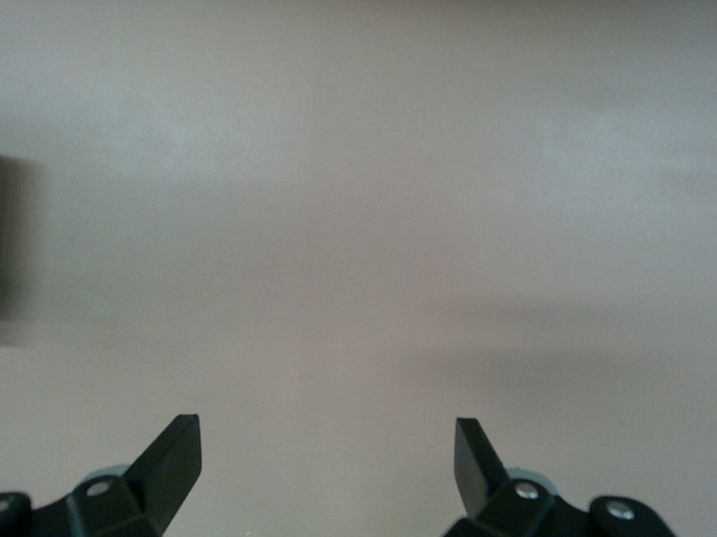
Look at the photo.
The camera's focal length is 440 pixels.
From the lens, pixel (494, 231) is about 0.56 metres away.
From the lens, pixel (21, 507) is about 0.10 metres away.
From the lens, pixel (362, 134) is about 0.54 metres away.
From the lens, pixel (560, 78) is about 0.53 metres away.
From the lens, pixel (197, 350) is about 0.58 metres away.
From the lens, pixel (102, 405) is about 0.59 metres away.
